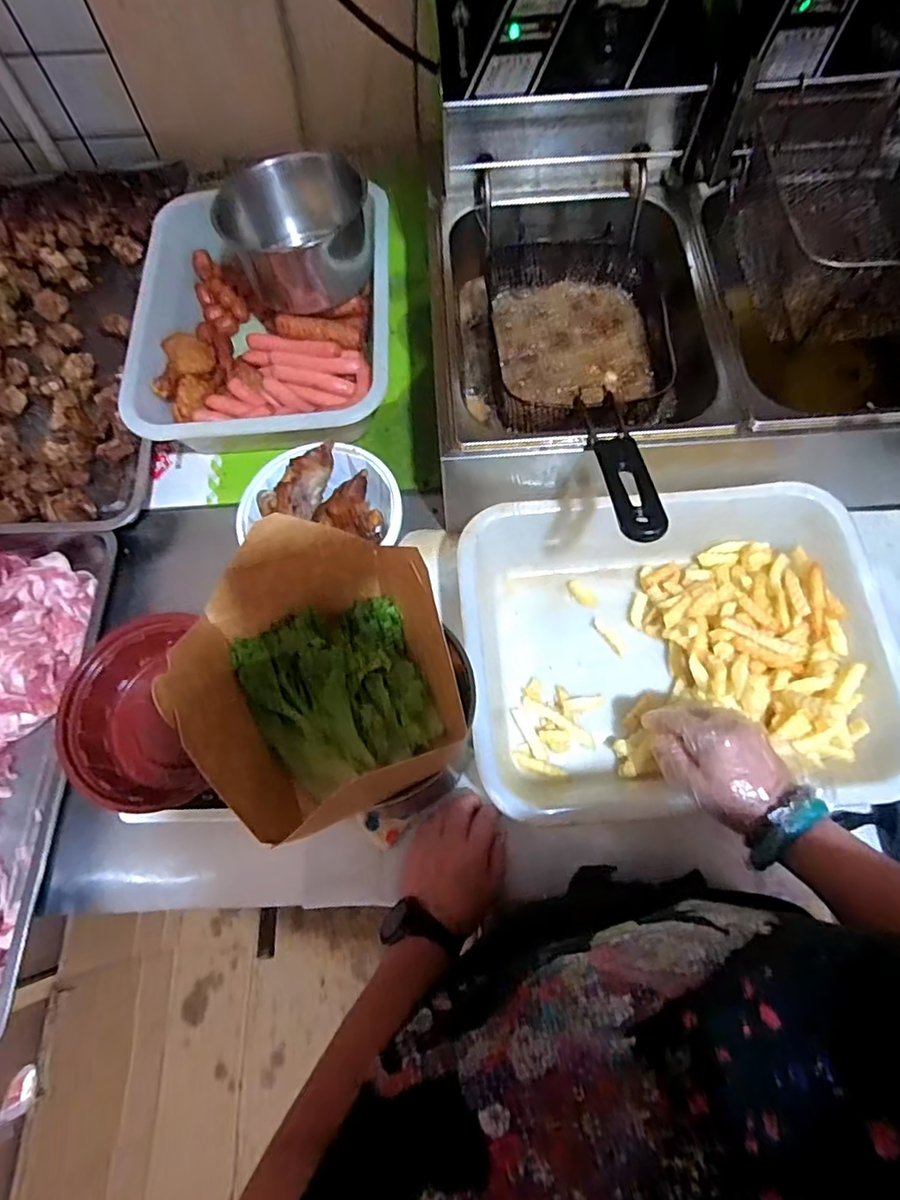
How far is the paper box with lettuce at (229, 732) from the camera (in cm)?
41.0
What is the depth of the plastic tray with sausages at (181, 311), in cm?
70.6
